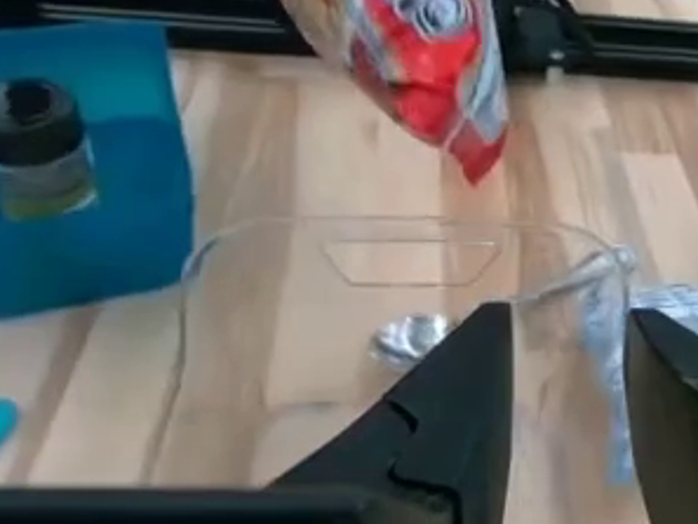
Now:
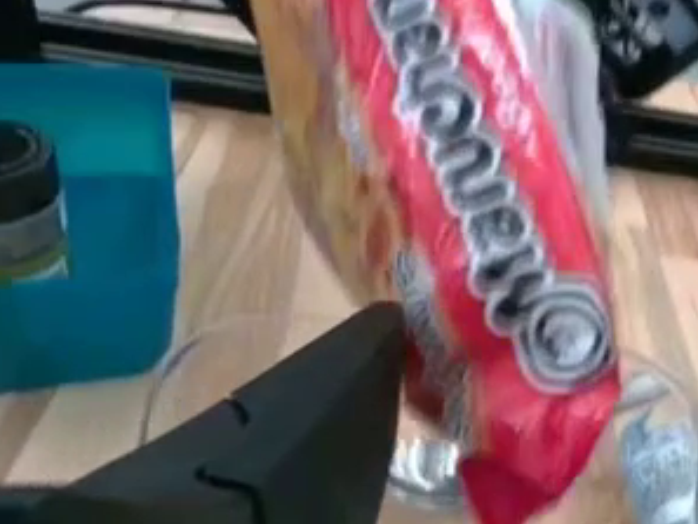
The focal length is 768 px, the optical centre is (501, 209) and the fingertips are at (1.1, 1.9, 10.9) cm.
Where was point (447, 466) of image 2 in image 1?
[435, 336]
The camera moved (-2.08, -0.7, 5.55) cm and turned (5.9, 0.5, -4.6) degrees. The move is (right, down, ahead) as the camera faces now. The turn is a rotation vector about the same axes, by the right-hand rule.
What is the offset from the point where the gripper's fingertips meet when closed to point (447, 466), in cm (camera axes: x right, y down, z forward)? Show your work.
Match in image 1: (435, 336)
Lens distortion: small
With the camera's turn undone = (435, 336) rotated by (-5.9, -0.5, 4.6) degrees = (413, 413)
Disparity in y = 413 - 466 = -53 px
Pixels from centre = 413 - 209 = 204 px
Depth = (focal length · move down - pixels from centre · move ahead) / disparity = (768 · (-0.7) - 204 · 5.55) / (-53) = (-537.6 - 1132.2) / (-53) = -1669.8 / (-53) = 31.5 cm
Right of the camera = (x - centre x) · depth / focal length = (447 - 501) · 31.5 / 768 = -2.2 cm
Down from the camera = (y - centre y) · depth / focal length = (466 - 209) · 31.5 / 768 = 10.5 cm
From the fingertips = (right, down, depth) - fingertips = (-2.2, 10.5, 31.5) - (1.1, 1.9, 10.9) = (-3.3, 8.6, 20.6) cm
Between the fingers? no
